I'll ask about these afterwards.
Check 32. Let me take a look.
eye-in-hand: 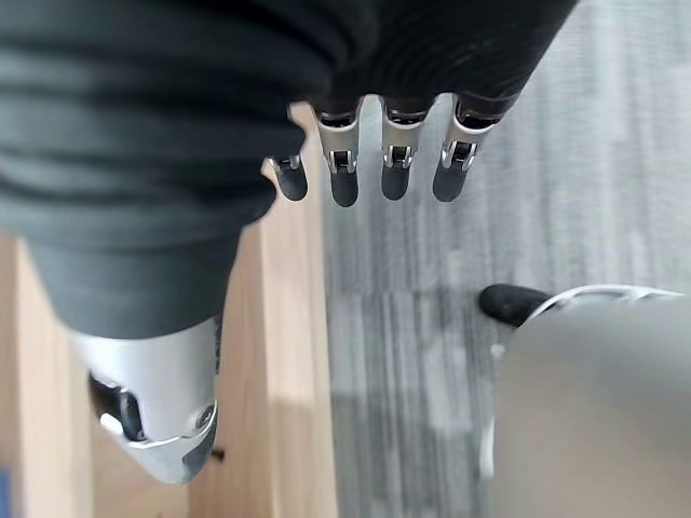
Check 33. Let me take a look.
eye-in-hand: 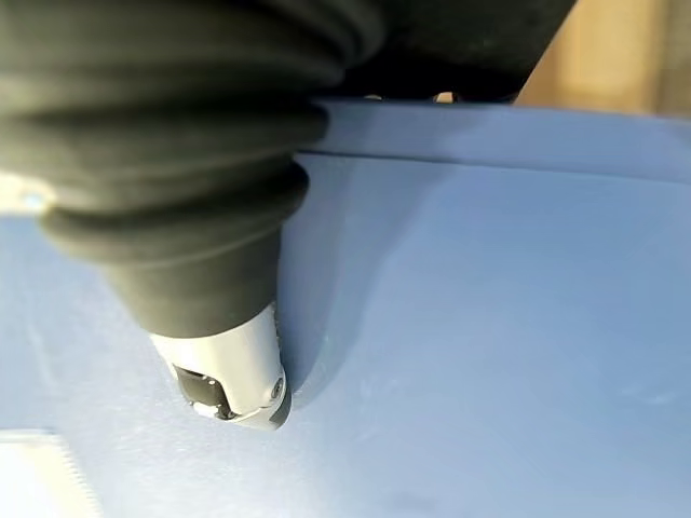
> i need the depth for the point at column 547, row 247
around 82 millimetres
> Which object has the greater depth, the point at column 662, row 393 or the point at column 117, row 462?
the point at column 117, row 462
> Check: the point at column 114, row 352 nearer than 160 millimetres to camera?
yes
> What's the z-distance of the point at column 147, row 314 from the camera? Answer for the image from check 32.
around 71 millimetres
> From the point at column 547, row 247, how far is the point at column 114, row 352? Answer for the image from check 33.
around 126 millimetres
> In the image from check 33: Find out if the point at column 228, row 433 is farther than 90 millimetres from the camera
yes
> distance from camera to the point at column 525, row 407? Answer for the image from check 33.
around 92 millimetres
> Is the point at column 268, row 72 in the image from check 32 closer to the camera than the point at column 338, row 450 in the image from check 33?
yes
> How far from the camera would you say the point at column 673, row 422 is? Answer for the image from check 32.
around 124 millimetres
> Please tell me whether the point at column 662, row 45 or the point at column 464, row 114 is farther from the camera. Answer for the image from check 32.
the point at column 662, row 45
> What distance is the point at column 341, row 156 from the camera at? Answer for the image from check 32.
around 150 millimetres
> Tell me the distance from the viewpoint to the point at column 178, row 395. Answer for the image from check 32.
around 93 millimetres
